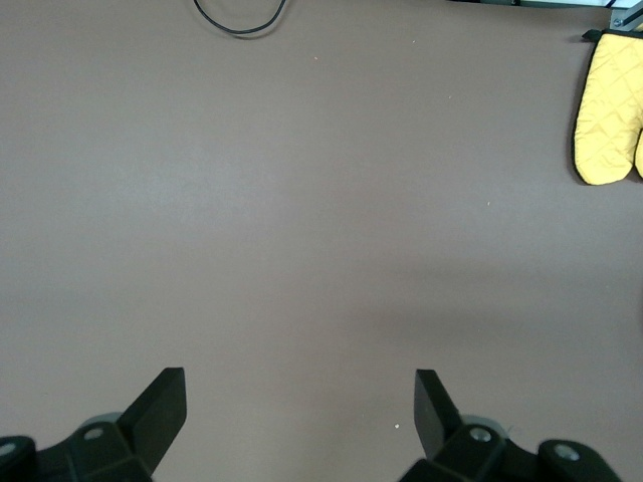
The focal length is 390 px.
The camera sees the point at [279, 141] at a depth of 60.7 cm.
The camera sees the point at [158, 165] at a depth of 60.7 cm.
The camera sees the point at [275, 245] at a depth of 61.5 cm.
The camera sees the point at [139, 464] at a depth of 8.7 cm.
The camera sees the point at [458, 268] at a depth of 62.3 cm.
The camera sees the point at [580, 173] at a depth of 60.4 cm.
